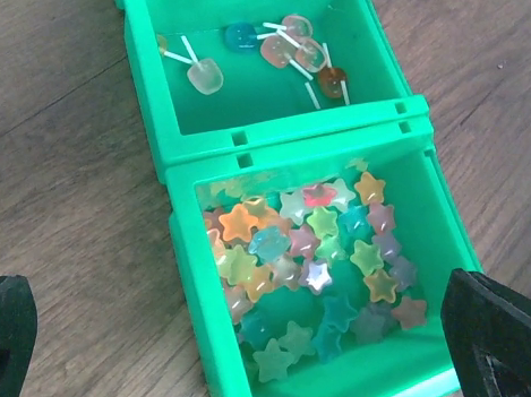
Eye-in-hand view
To bring the jaws onto the green bin at (407, 370) vertically in the wrist view, the gripper should travel 102 millimeters down.
The lateral correction needed for the green bin at (407, 370) is to the right.
Looking down the gripper's axis, the fingertips are behind the green bin at (407, 370) by 61 millimeters.
